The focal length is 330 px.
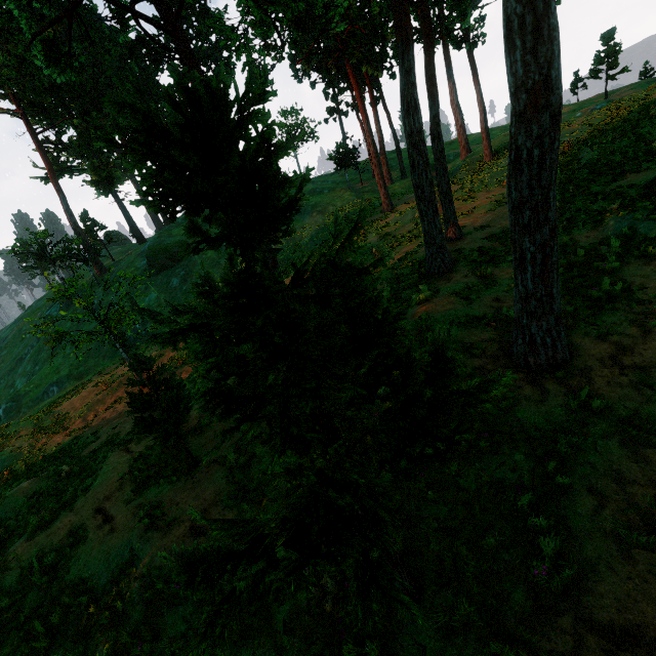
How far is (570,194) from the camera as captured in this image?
51.8ft

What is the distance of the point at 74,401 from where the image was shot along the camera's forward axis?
81.5 feet

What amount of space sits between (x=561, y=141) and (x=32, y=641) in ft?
113

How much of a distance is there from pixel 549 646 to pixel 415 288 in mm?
10612

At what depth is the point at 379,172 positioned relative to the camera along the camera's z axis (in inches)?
1164

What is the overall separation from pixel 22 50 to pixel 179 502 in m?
58.5

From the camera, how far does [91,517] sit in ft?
30.1

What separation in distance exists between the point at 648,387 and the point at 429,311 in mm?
5176

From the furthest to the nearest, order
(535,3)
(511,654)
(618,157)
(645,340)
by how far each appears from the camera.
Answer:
(618,157) → (645,340) → (535,3) → (511,654)

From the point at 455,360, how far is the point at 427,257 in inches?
432

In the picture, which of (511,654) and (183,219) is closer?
(511,654)

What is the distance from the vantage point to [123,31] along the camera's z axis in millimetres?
9766

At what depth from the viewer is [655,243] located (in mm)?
9742

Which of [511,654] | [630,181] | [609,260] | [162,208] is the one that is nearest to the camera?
[162,208]

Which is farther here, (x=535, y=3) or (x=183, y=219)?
(x=183, y=219)

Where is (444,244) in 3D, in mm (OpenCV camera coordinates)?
(4605, -3307, 12984)

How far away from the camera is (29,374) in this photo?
39375 millimetres

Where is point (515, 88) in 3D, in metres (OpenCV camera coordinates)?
(2.96, -3.79, 5.19)

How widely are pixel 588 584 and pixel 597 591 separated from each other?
0.30ft

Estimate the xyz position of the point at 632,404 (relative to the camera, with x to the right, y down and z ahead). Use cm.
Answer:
(522, 131, 562)

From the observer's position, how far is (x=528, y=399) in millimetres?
6324

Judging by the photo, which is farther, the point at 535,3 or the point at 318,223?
the point at 318,223

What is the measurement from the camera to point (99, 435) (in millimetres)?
16531
